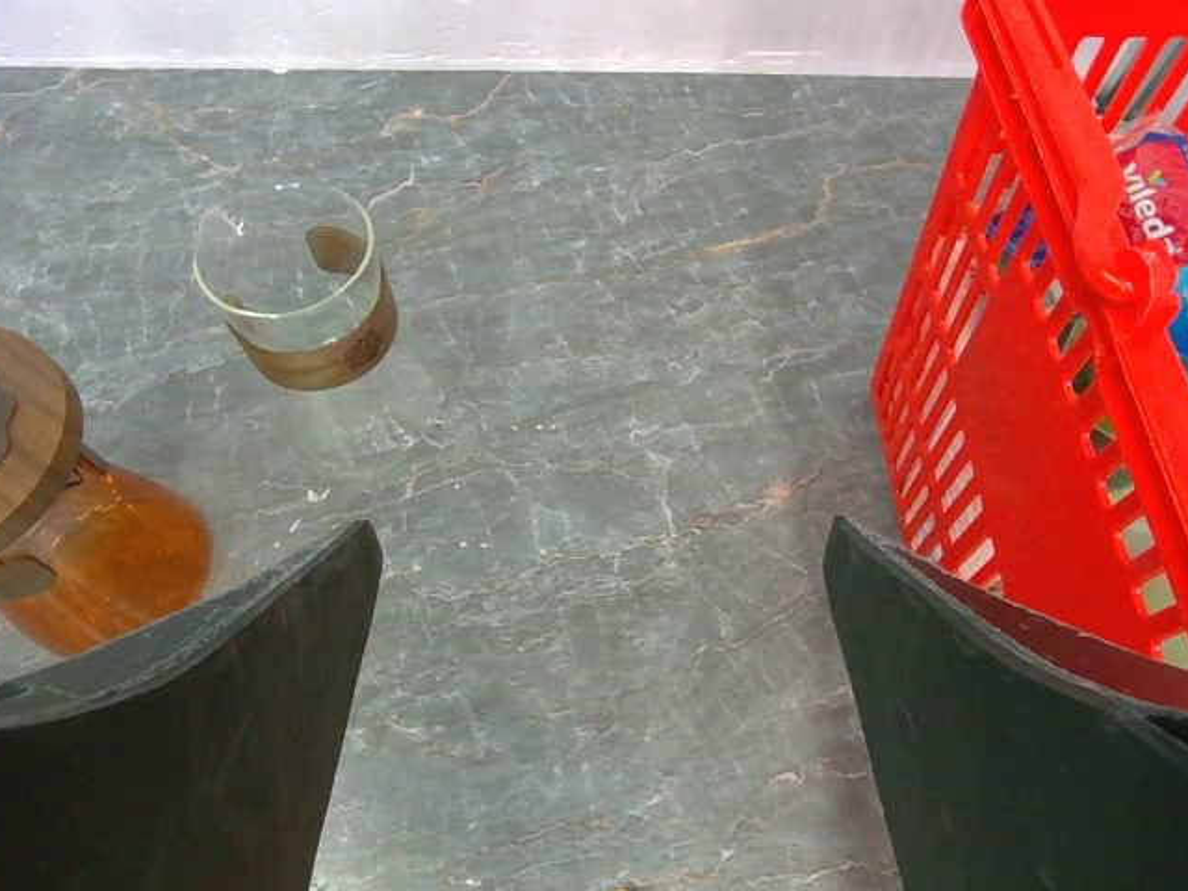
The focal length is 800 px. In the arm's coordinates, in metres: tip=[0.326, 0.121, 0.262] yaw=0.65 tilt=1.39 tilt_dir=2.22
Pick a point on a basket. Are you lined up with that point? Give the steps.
Basket: at (1086, 520)
Spot straight below the gripper: (598, 746)
Offset right in the picture: about 0.142 m
Offset up in the picture: about 0.035 m
Picture right, in the arm's axes = (cos(yaw), sin(yaw)) = (cos(0.65), sin(0.65)) = (0.796, 0.605)
Picture up, in the arm's axes = (-sin(yaw), cos(yaw)) = (-0.605, 0.796)
Move = offset right * picture right + offset up * picture up = 0.142 * (0.796, 0.605) + 0.035 * (-0.605, 0.796) = (0.092, 0.114) m
Target = tip + move = (0.326, 0.121) + (0.092, 0.114) = (0.418, 0.235) m
Length of the move = sqrt(0.092^2 + 0.114^2) = 0.146 m
Lined up (within 0.02 m)? 0.146 >= 0.02, so no
